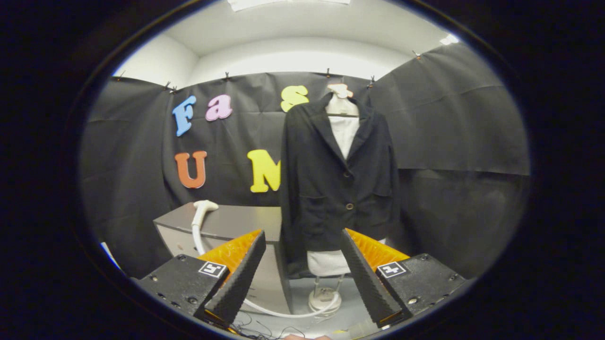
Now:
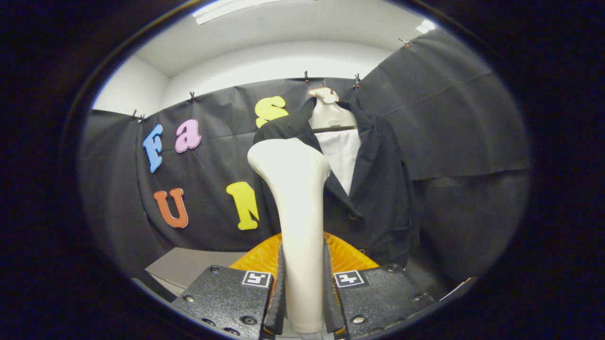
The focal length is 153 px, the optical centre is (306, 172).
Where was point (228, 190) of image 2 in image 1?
[248, 155]
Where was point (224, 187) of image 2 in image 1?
[245, 153]
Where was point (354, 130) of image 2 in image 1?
[356, 118]
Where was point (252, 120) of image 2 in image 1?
[277, 102]
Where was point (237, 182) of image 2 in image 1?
[258, 149]
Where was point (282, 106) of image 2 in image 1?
[305, 95]
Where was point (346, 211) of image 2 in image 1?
[341, 169]
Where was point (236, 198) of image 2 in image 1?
[254, 162]
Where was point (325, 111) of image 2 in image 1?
[338, 103]
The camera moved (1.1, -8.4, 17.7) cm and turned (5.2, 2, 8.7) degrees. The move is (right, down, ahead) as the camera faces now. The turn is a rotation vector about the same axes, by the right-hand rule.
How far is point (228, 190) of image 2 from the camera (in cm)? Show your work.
Match in image 1: (248, 155)
Lens distortion: too large to triangulate
Depth by eye ≈ 74.3 cm
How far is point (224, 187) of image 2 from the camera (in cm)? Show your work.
Match in image 1: (245, 153)
Lens distortion: too large to triangulate
Depth by eye ≈ 74.0 cm
